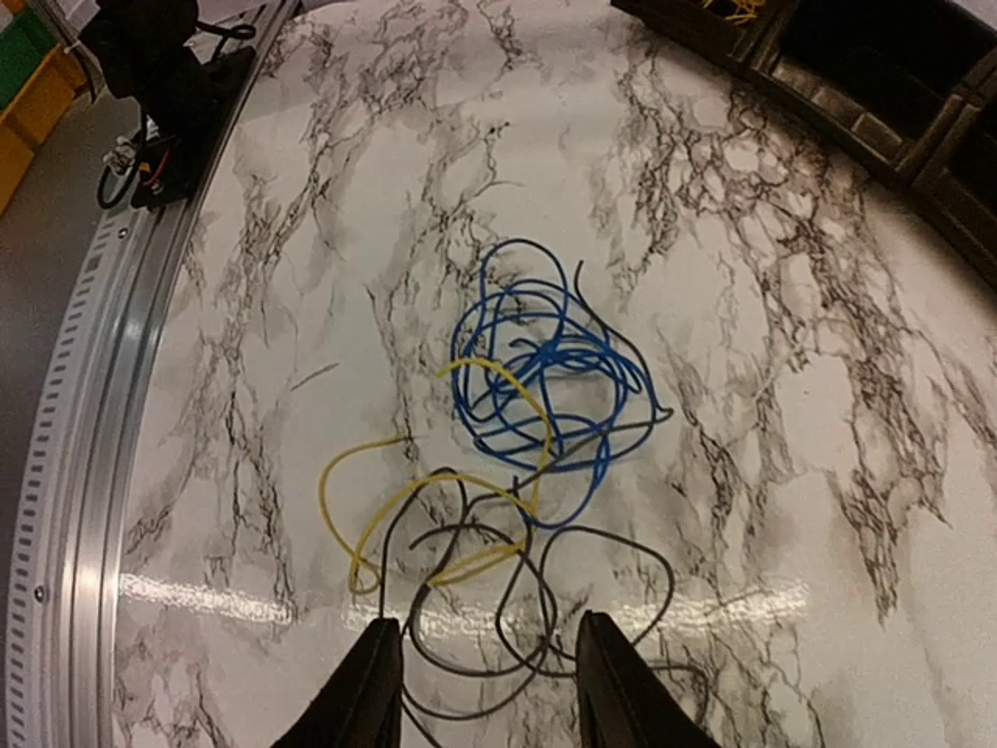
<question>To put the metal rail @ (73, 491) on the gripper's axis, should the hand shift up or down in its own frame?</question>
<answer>down</answer>
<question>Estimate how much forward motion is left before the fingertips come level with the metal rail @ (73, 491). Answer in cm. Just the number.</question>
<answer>14.7</answer>
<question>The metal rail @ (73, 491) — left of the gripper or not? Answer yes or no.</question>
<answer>Yes.</answer>
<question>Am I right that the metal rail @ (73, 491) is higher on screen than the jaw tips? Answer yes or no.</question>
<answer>Yes.</answer>
